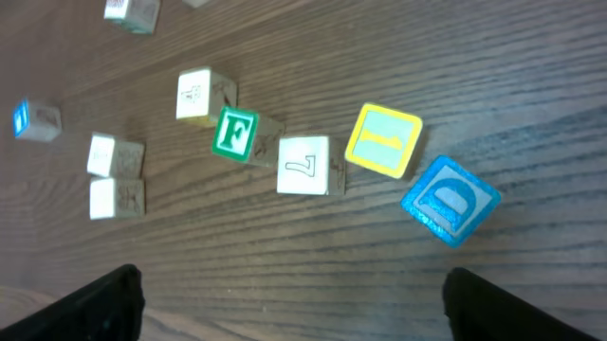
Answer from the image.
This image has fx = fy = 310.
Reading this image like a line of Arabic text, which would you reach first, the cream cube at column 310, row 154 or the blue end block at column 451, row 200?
The blue end block.

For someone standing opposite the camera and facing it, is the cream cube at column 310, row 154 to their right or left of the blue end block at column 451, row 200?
Right.

